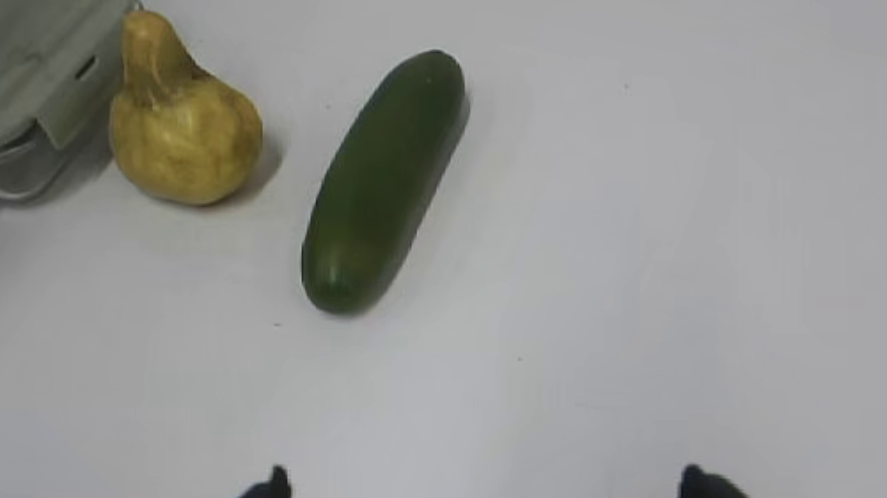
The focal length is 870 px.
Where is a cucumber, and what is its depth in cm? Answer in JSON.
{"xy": [380, 179], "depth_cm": 41.8}
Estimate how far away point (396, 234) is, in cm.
41.9
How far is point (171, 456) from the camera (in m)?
0.37
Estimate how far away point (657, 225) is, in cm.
45.2
